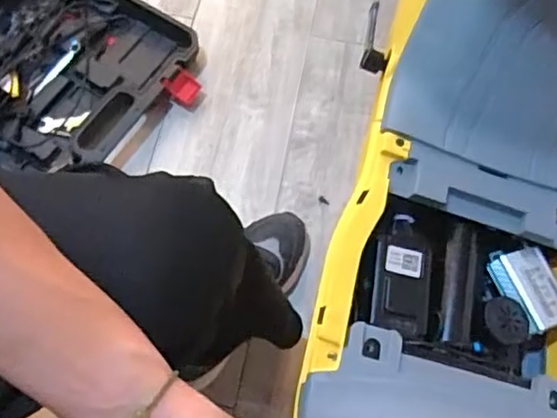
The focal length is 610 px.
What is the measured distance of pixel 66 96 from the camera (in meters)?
0.91

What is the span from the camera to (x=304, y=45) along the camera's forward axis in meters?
0.99

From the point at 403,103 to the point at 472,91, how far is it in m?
0.07

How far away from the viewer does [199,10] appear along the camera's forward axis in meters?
0.99

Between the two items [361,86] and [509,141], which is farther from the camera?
[361,86]

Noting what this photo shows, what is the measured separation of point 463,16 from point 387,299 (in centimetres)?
28.1

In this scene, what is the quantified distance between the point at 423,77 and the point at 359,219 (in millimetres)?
160

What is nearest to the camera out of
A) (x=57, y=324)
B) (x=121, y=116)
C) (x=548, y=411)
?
(x=57, y=324)

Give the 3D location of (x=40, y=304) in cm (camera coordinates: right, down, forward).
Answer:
(-11.7, 4.6, 30.0)

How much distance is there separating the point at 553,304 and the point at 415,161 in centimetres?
19.8

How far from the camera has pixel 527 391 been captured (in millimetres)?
566

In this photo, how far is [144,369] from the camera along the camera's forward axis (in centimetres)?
31.6

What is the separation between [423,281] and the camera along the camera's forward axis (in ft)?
1.94

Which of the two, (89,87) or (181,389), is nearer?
(181,389)

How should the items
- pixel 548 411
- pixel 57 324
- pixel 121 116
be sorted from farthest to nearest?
pixel 121 116 → pixel 548 411 → pixel 57 324

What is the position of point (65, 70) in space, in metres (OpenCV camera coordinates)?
(-0.324, -0.212, 0.913)

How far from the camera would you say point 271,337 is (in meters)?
0.69

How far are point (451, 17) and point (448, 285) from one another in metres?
0.28

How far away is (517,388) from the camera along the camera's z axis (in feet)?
1.85

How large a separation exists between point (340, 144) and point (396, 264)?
1.241 feet

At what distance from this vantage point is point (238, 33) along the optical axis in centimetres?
98.1

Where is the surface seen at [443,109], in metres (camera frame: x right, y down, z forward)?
(0.166, -0.101, 0.611)

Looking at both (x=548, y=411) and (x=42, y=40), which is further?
(x=42, y=40)
